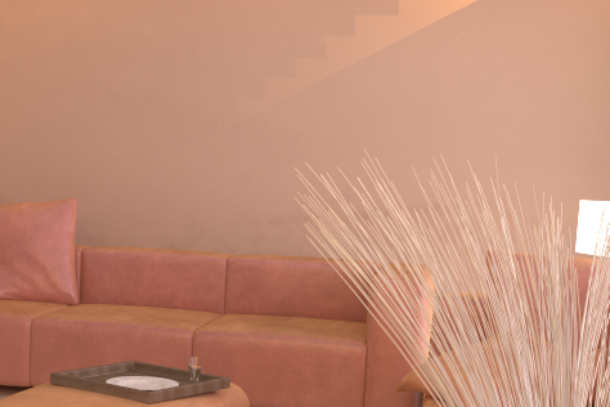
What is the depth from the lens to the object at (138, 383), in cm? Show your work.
Edges: (106, 380), (178, 385)
Actual size parallel to the image plane ≈ 23.9 cm
Size in the image = √((178 - 106)² + (385 - 380)²) = 72 px
Focal length ≈ 1140 px
Depth = focal length · actual size / size in the image = 1140 · 23.9 / 72 = 378.4 cm
